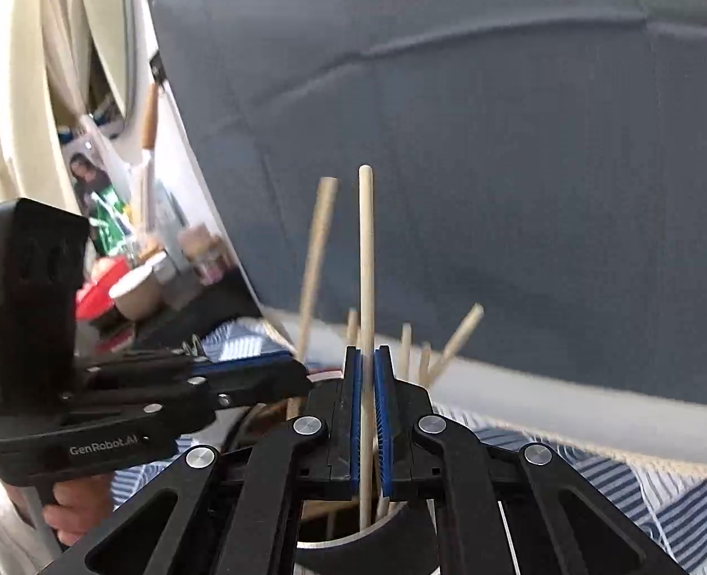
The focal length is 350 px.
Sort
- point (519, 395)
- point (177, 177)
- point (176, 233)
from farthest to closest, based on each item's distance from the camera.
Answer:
1. point (176, 233)
2. point (177, 177)
3. point (519, 395)

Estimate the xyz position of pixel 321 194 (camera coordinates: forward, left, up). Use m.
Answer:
(0.331, 0.032, 0.091)

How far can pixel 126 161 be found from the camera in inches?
28.24

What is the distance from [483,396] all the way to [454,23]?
361mm

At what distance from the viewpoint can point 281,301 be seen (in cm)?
56.4

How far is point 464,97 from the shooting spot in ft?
0.66

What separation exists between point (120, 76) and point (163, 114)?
0.19 meters

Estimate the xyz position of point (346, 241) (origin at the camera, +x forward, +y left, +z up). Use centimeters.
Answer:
(37.0, 0.8, 4.9)

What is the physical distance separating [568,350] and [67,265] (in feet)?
1.21

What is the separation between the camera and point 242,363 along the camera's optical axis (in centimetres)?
15.0

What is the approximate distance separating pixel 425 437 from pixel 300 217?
13.87 inches

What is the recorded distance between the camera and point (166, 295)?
601 mm

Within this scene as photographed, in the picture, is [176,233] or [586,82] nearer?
[586,82]

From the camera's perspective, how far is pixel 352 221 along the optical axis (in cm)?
34.6

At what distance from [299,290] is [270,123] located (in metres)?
0.24

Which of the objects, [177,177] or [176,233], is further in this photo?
[176,233]

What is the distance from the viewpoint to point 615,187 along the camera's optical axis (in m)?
0.17

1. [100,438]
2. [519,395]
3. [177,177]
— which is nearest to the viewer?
[100,438]

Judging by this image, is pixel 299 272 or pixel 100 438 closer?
pixel 100 438

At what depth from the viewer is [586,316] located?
23.4 centimetres

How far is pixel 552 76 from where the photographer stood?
0.510ft

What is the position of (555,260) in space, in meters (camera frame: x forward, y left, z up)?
(0.229, -0.152, 0.019)

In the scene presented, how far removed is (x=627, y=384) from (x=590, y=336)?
7.3 centimetres
